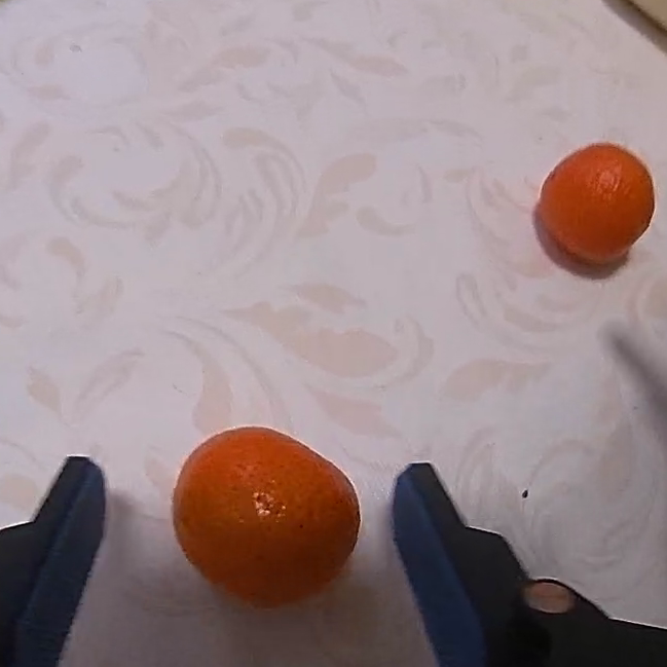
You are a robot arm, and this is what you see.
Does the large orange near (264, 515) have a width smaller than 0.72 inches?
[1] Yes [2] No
[2] No
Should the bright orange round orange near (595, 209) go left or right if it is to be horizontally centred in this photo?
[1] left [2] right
[1] left
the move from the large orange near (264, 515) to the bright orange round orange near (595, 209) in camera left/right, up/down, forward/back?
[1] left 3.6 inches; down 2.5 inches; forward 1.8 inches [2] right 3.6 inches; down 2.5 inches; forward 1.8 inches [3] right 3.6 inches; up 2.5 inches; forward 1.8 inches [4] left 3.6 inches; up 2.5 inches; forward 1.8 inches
[3] right 3.6 inches; up 2.5 inches; forward 1.8 inches
